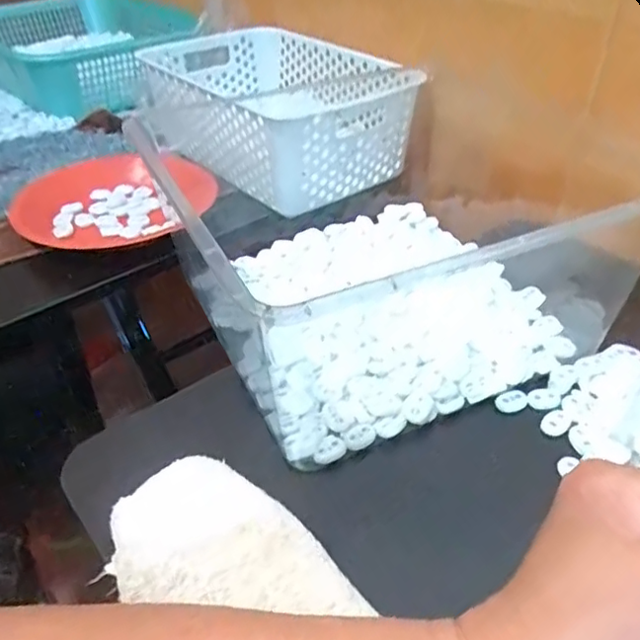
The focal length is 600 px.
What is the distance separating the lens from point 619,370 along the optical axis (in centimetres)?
42.8

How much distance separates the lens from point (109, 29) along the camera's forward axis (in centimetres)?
123.5

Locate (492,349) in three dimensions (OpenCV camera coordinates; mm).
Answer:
(126, 21, 443)

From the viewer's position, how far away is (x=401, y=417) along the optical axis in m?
0.397

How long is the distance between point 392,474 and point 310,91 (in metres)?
0.578

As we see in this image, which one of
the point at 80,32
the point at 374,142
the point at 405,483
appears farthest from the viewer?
the point at 80,32

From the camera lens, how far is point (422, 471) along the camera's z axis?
0.389 meters

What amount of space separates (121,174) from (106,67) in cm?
30.7

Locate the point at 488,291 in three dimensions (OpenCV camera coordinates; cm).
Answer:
(13.8, -2.3, 49.5)

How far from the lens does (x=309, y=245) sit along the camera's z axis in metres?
0.552

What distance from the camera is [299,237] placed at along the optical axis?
567 mm

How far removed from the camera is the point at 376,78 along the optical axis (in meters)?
0.706

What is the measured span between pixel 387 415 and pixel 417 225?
0.257m

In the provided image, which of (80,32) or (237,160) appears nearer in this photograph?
(237,160)

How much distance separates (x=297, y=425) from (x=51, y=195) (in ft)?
1.351

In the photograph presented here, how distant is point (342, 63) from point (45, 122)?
417 millimetres

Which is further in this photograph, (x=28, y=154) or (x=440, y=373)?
(x=28, y=154)

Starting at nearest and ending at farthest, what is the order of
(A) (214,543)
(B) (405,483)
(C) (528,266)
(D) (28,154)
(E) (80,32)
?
(A) (214,543)
(B) (405,483)
(C) (528,266)
(D) (28,154)
(E) (80,32)

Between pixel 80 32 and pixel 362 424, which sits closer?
pixel 362 424

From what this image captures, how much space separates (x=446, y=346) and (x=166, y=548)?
0.240 m

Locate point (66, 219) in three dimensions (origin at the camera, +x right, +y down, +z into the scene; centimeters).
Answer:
(-25.4, -10.1, 60.7)

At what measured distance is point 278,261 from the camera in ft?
1.806

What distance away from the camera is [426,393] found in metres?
0.407
